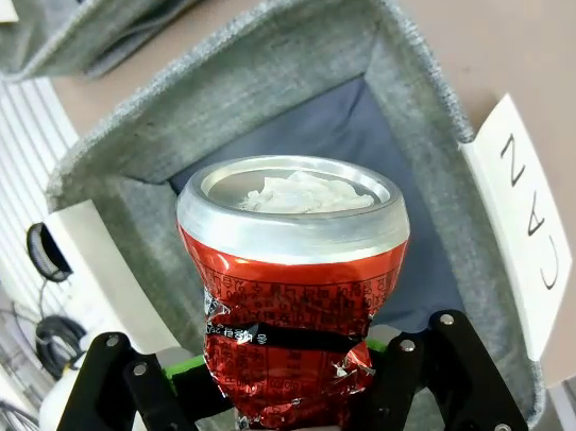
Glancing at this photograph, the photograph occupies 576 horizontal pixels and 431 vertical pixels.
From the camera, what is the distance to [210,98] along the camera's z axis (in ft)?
0.746

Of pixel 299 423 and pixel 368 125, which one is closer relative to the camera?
pixel 299 423

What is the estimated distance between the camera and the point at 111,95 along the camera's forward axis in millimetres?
275

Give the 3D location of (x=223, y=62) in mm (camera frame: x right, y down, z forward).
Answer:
(-35, -84, 199)

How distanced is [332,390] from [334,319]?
0.019m

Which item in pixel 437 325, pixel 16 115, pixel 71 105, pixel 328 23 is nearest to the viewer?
pixel 437 325

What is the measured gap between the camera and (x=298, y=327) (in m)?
0.096

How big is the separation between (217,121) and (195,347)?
0.161m

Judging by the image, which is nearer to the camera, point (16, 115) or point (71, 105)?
point (71, 105)

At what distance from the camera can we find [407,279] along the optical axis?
0.884 ft

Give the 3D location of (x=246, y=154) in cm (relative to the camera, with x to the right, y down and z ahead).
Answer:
(-2.9, -4.2, 26.3)

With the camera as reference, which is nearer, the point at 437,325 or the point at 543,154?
the point at 437,325

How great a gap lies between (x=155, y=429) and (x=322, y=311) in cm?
5.0

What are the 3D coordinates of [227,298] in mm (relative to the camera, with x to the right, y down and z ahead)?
(-15, 21, 97)

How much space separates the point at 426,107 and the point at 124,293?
0.715 feet

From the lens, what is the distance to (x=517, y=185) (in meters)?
0.173

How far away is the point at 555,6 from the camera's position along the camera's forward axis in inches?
7.59

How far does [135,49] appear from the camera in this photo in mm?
253

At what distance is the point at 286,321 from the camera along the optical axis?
3.76 inches

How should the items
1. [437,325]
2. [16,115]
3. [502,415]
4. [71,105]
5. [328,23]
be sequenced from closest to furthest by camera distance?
[502,415] → [437,325] → [328,23] → [71,105] → [16,115]

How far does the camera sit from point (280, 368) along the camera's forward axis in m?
0.093

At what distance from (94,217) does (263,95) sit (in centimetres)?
13.5
